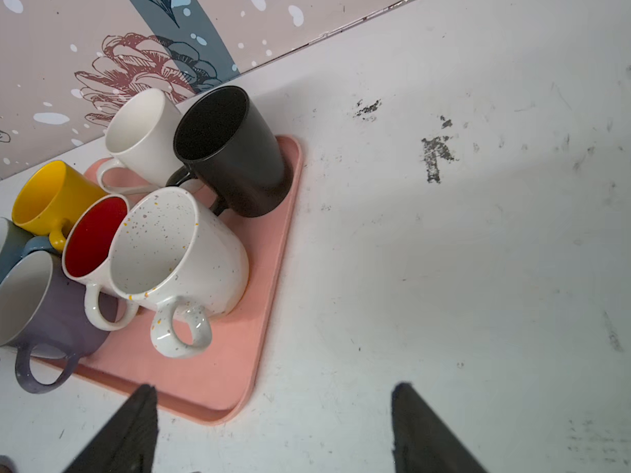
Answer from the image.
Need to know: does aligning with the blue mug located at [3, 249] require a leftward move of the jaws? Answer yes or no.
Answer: yes
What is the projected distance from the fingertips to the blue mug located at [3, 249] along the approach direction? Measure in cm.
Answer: 23.8
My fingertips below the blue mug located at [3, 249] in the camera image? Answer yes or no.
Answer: yes
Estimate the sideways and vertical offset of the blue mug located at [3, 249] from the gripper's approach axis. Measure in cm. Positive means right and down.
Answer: (-27.4, 11.2)
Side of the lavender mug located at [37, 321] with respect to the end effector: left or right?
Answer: left
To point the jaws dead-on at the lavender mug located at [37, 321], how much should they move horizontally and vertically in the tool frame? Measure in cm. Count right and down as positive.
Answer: (-20.8, 14.0)
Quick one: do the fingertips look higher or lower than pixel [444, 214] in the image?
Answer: lower
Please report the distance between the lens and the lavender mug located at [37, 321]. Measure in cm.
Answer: 30.8
